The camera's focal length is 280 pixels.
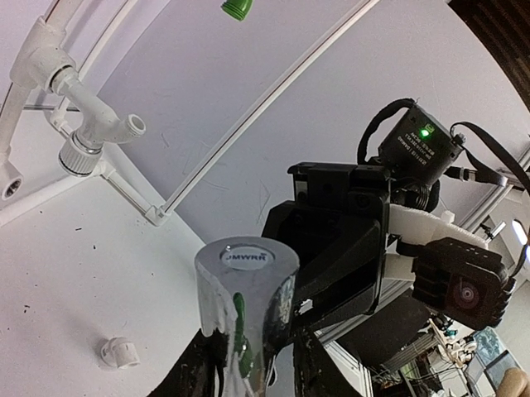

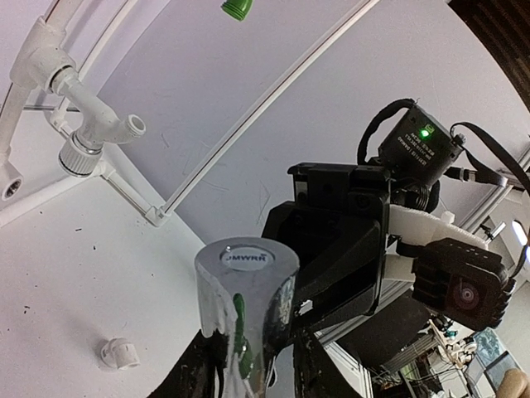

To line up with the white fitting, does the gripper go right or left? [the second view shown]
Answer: left
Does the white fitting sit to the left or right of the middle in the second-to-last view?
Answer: left
